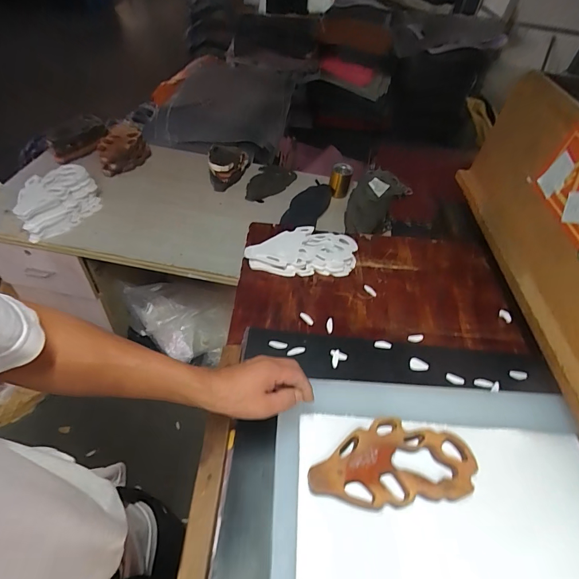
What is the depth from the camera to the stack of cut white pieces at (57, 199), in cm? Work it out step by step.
Edge pixels: (22, 228), (96, 184)
True size across the line of sight ≈ 23.4 cm
Apparent size = √((96 − 22)² + (228 − 184)²) = 86 px
Focal length ≈ 360 px
Distance from the camera = focal length × true size / apparent size = 360 × 23.4 / 86 = 98.0 cm
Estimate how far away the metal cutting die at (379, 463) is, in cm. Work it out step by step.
Edge pixels: (307, 474), (476, 459)
True size across the line of sight ≈ 23.1 cm
Apparent size = √((476 − 307)² + (474 − 459)²) = 170 px
Distance from the camera = focal length × true size / apparent size = 360 × 23.1 / 170 = 48.9 cm
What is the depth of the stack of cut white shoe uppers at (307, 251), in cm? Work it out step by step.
Edge pixels: (243, 251), (356, 251)
True size across the line of sight ≈ 24.7 cm
Apparent size = 356 − 243 = 113 px
Distance from the camera = focal length × true size / apparent size = 360 × 24.7 / 113 = 78.7 cm
